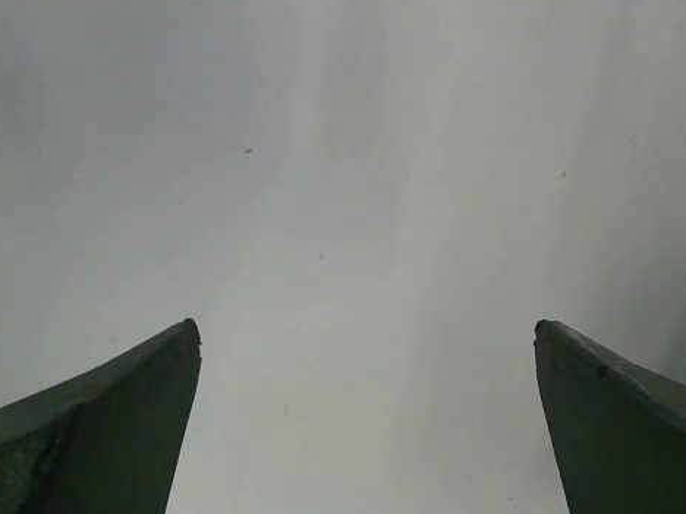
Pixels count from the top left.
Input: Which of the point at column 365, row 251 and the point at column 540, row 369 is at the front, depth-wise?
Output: The point at column 540, row 369.
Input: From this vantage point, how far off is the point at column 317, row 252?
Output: 10.2 inches.
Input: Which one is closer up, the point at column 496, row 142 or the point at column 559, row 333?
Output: The point at column 559, row 333.
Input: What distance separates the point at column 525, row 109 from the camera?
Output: 10.3 inches.
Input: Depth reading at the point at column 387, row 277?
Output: 10.7 inches.
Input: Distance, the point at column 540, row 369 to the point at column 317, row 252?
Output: 5.3 inches.
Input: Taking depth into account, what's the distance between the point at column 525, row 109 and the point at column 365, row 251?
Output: 3.9 inches.
